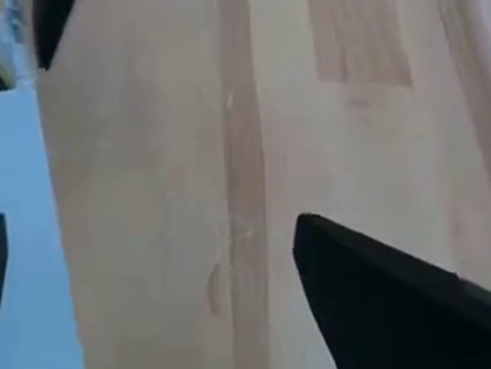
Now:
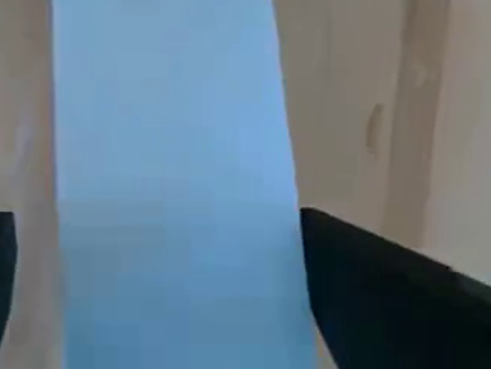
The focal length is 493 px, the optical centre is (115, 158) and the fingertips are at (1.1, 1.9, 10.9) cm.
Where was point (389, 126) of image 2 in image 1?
[228, 290]
